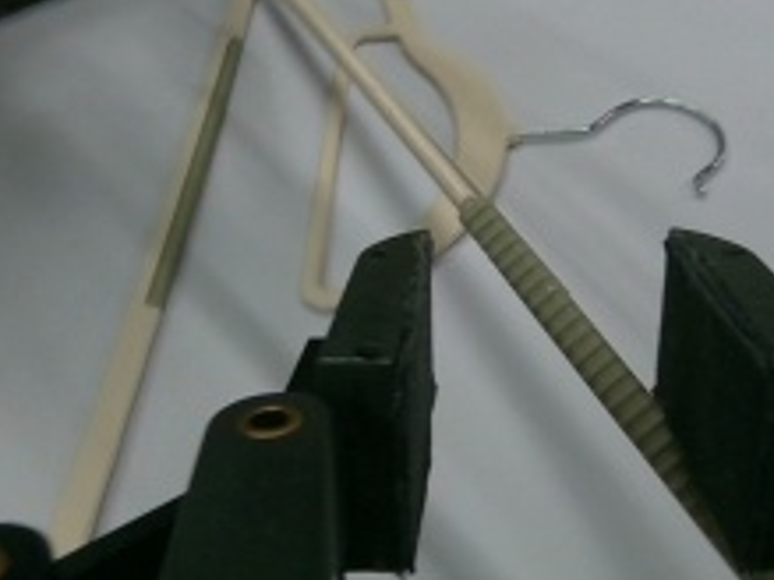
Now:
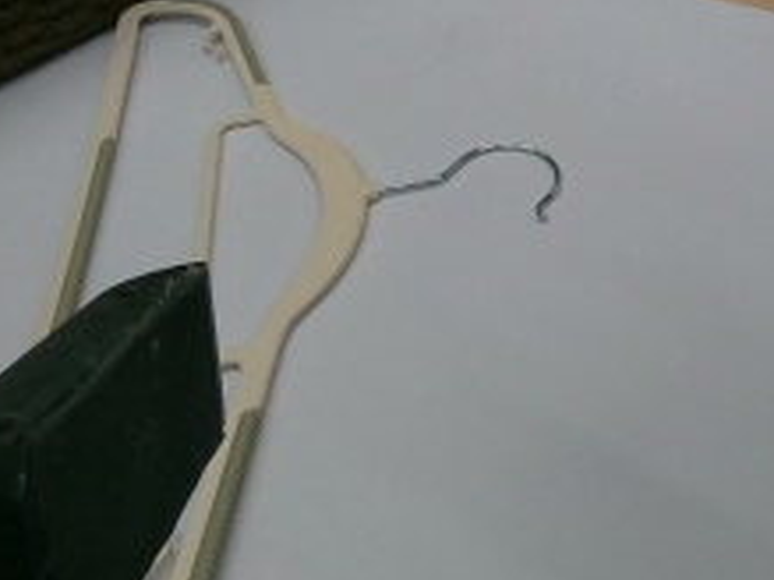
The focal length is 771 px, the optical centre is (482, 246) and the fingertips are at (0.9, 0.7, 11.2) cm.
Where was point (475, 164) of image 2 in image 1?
[630, 119]
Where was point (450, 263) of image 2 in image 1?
[594, 228]
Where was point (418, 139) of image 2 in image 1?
[566, 81]
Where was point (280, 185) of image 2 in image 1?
[414, 113]
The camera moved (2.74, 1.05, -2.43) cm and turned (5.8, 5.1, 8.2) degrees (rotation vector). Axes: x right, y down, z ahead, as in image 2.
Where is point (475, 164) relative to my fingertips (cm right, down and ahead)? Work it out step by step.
Match in image 1: (630, 119)
Lens distortion: small
With the camera's turn undone = (630, 119) rotated by (-5.8, -5.1, -8.2) degrees = (545, 185)
Parallax in x = 545 - 475 = 70 px
Pixels from centre = 545 - 482 = 63 px
Depth = (focal length * move right - pixels from centre * move ahead) / parallax = (771 * 2.74 - 63 * (-2.43)) / 70 = (2112.54 - (-153.09)) / 70 = 2265.63 / 70 = 32.4 cm
Right of the camera = (x - centre x) * depth / focal length = (475 - 482) * 32.4 / 771 = -0.3 cm
Down from the camera = (y - centre y) * depth / focal length = (164 - 246) * 32.4 / 771 = -3.4 cm
From the fingertips = (right, down, depth) - fingertips = (-0.3, -3.4, 32.4) - (0.9, 0.7, 11.2) = (-1.2, -4.1, 21.2) cm
Would closing now pinch that exact spot? no
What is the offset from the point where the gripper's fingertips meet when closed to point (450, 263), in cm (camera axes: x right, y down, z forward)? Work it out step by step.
Match in image 1: (594, 228)
Lens distortion: small
With the camera's turn undone = (594, 228) rotated by (-5.8, -5.1, -8.2) degrees = (527, 295)
Parallax in x = 527 - 450 = 77 px
Pixels from centre = 527 - 482 = 45 px
Depth = (focal length * move right - pixels from centre * move ahead) / parallax = (771 * 2.74 - 45 * (-2.43)) / 77 = (2112.54 - (-109.35)) / 77 = 2221.89 / 77 = 28.9 cm
Right of the camera = (x - centre x) * depth / focal length = (450 - 482) * 28.9 / 771 = -1.2 cm
Down from the camera = (y - centre y) * depth / focal length = (263 - 246) * 28.9 / 771 = 0.6 cm
From the fingertips = (right, down, depth) - fingertips = (-1.2, 0.6, 28.9) - (0.9, 0.7, 11.2) = (-2.1, -0.1, 17.7) cm
Would closing now pinch that exact spot? no
